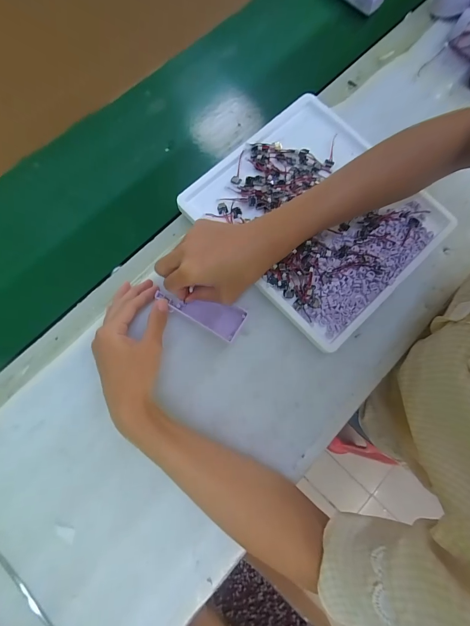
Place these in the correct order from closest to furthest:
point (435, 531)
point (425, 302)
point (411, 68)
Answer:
point (435, 531)
point (425, 302)
point (411, 68)

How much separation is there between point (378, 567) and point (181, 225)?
1.327ft

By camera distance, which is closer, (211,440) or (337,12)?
(211,440)

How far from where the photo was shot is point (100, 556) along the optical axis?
30.8cm

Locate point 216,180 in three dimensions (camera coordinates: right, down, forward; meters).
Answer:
(-0.024, -0.173, 0.385)

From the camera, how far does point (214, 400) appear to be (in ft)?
1.13

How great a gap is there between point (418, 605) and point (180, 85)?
0.72m

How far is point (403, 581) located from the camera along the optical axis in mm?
209

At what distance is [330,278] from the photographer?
1.165ft

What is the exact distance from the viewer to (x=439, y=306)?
37.5 cm

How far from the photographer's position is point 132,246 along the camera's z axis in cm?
45.2

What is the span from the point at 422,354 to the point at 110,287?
36.7 cm

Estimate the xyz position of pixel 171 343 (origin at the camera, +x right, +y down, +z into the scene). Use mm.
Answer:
(-77, 37, 355)

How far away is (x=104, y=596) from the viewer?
0.30 m

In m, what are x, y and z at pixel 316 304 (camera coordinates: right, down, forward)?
(0.096, -0.010, 0.347)

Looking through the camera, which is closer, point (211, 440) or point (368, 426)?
point (211, 440)

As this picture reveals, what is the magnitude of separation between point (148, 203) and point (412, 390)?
0.42 meters

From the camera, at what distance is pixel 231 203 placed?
1.242 feet

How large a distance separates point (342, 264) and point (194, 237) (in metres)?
0.18

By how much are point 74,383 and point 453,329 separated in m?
0.40

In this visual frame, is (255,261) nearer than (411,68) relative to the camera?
Yes

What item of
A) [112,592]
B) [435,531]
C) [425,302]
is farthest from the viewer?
[425,302]

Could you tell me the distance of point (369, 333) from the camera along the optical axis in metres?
0.36
